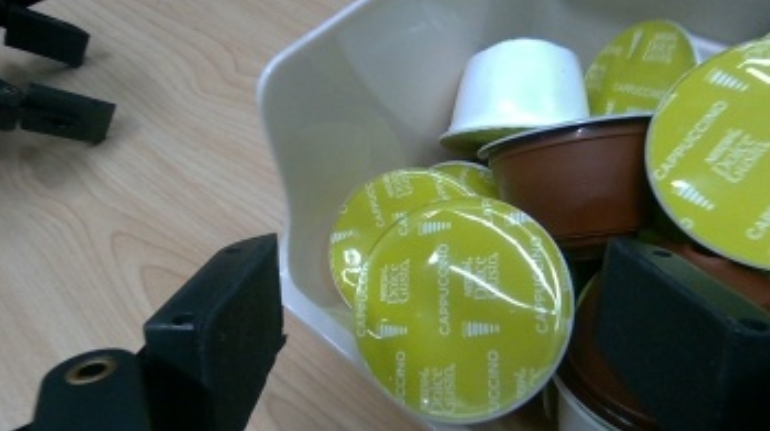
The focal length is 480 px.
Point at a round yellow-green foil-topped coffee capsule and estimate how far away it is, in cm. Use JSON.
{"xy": [465, 291], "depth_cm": 11.2}
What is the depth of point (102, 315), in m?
0.20
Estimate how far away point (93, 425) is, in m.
0.05
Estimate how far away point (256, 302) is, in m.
0.09
